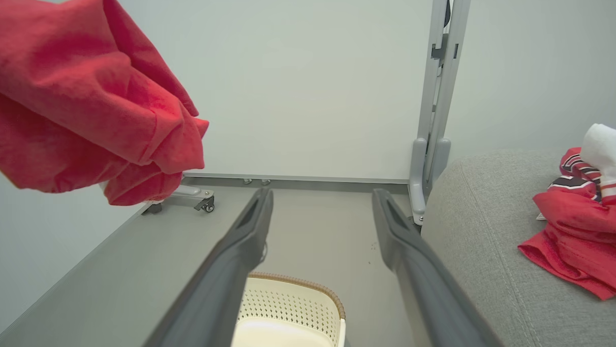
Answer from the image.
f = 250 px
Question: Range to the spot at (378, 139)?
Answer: 80.1 cm.

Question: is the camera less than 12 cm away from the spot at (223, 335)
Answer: Yes.

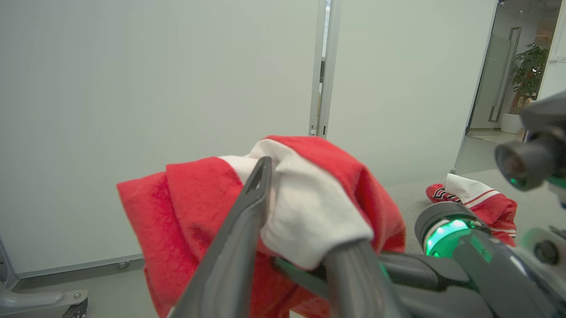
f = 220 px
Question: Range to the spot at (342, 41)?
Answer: 77.0 cm.

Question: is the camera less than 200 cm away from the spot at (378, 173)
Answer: Yes.

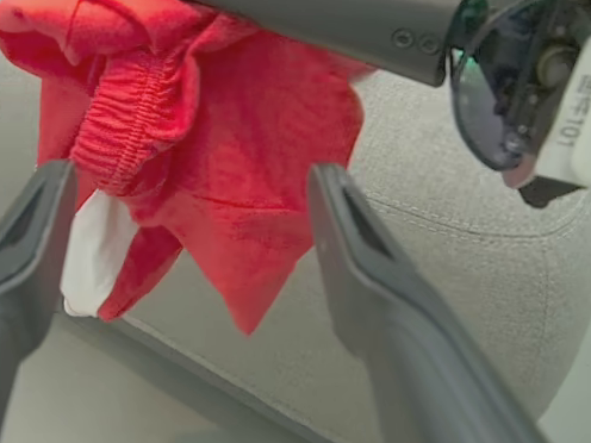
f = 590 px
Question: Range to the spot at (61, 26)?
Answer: 15.0 cm.

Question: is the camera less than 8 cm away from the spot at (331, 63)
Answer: No.

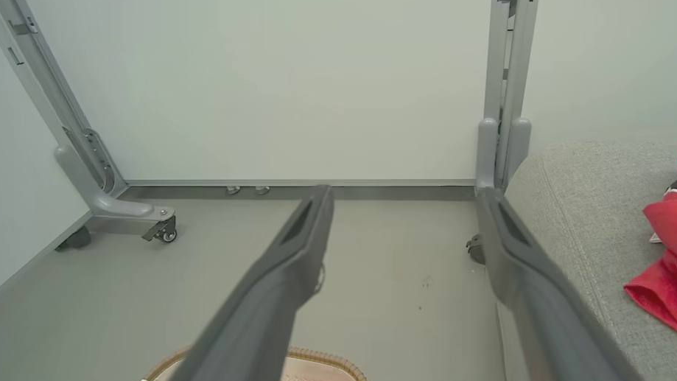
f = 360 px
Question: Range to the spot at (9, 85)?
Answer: 75.1 cm.

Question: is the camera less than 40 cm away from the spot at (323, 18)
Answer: No.

